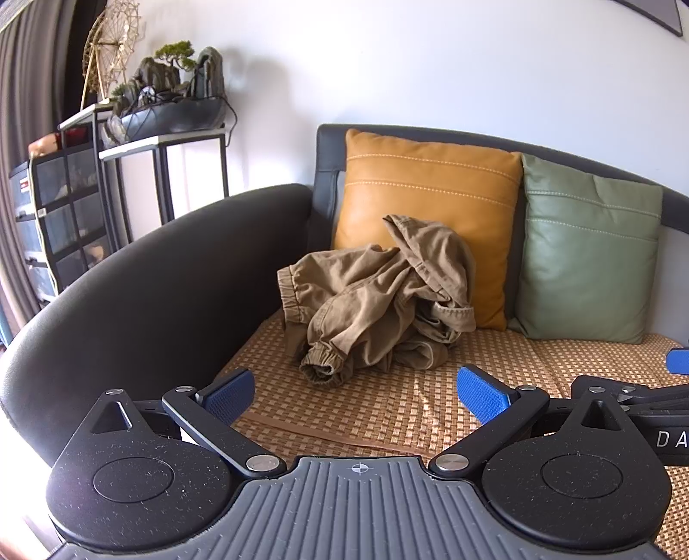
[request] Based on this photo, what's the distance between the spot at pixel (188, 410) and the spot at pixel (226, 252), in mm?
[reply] Around 504 mm
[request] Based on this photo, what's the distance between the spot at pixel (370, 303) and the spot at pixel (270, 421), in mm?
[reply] Around 220 mm
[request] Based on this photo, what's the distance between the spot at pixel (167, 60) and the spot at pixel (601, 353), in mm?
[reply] Around 1419 mm
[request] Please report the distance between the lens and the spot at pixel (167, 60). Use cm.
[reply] Around 68.1 cm
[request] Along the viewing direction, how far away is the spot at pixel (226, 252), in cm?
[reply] Around 54.0 cm
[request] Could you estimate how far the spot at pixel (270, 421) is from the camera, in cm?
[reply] Around 40.7 cm
